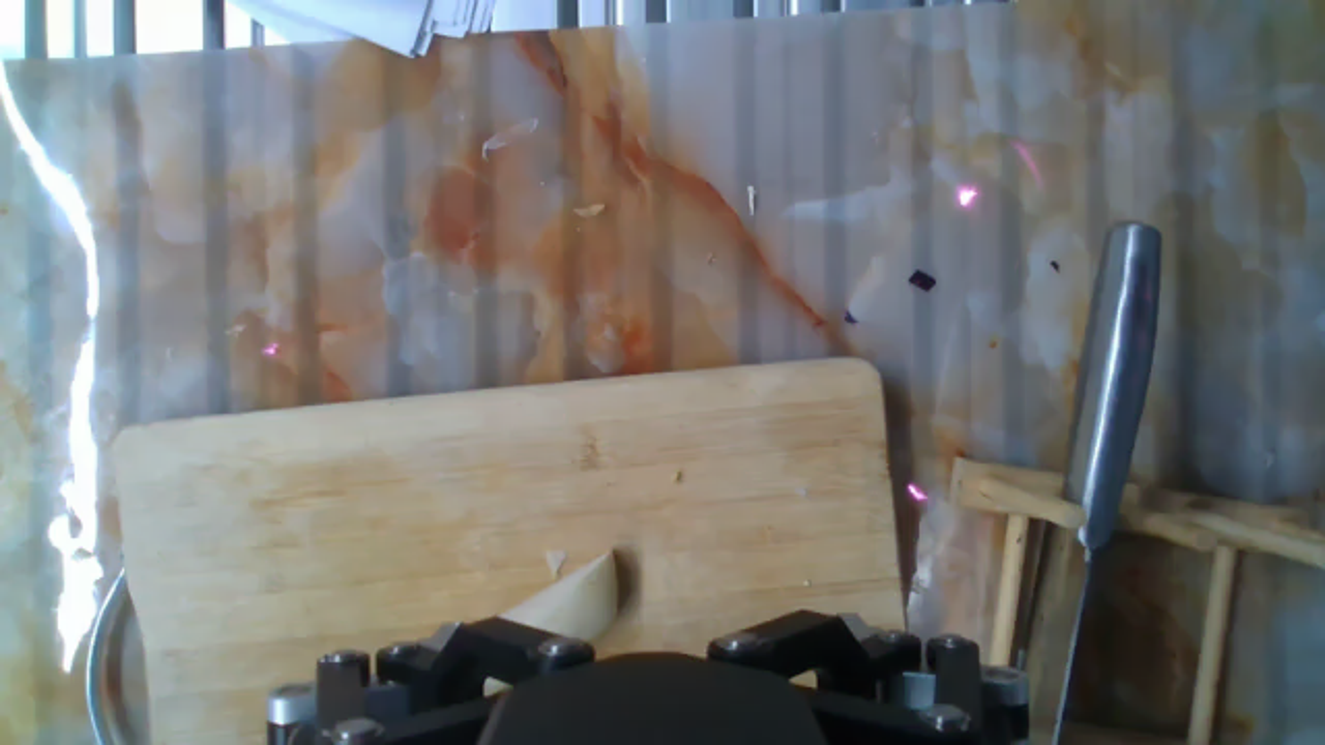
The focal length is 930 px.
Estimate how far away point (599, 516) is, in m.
0.407
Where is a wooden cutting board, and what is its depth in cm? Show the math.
Location: (338, 526)
Opposite edges: (131, 590), (893, 511)
Size in pixels = √((893 - 131)² + (590 - 511)²) = 766 px
True size ≈ 33.2 cm
Distance from the camera = focal length · true size / size in pixels = 930 · 33.2 / 766 = 40.3 cm
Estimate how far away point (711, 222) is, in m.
0.427
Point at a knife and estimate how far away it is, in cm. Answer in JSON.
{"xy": [1110, 379], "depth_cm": 33.3}
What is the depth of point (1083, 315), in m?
0.429
